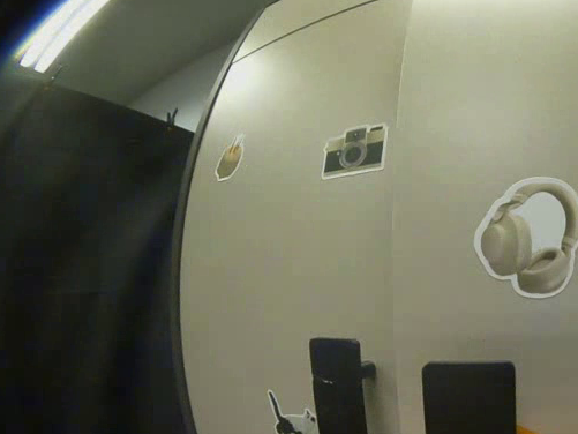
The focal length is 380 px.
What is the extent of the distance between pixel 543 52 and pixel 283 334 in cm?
25.6

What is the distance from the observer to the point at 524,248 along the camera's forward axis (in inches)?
5.12

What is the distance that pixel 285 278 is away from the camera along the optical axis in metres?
0.253

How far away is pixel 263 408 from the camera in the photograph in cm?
24.9

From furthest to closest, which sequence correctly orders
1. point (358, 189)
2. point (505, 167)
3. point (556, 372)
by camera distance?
point (358, 189)
point (505, 167)
point (556, 372)

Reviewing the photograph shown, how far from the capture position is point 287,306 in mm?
246

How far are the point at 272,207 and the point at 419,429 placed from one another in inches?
7.77

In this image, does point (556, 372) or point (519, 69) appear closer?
point (556, 372)

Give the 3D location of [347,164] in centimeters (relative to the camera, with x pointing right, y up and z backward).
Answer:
(3.7, 3.9, -24.1)

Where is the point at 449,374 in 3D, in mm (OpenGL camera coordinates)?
(48, -57, -98)

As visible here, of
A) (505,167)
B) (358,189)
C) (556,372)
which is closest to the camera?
(556,372)

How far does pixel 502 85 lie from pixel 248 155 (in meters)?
0.214

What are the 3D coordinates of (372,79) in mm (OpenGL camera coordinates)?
(49, 117, -256)

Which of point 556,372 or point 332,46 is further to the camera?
point 332,46

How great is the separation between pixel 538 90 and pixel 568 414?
0.179m

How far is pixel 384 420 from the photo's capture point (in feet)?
0.583

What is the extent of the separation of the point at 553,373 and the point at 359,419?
0.099 metres

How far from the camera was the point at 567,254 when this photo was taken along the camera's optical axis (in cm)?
11.7

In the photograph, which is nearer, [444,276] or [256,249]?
[444,276]

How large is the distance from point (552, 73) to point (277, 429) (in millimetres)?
315

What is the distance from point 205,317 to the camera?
1.023 feet

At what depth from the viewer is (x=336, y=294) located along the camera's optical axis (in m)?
0.220

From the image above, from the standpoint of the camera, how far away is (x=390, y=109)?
0.765 feet
